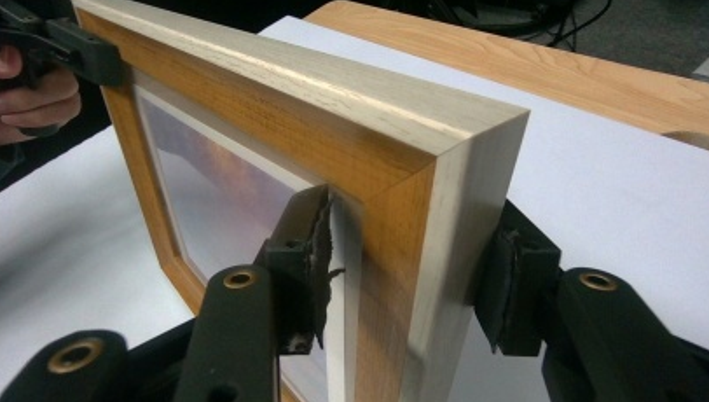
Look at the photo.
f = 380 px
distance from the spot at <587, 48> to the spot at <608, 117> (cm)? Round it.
126 centimeters
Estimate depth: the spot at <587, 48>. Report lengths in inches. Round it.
52 inches
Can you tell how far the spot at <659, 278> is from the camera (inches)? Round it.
8 inches
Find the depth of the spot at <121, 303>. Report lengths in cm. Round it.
31 centimeters
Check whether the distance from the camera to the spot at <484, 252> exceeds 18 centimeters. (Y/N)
N
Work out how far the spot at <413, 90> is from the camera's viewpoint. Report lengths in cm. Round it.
8 centimeters
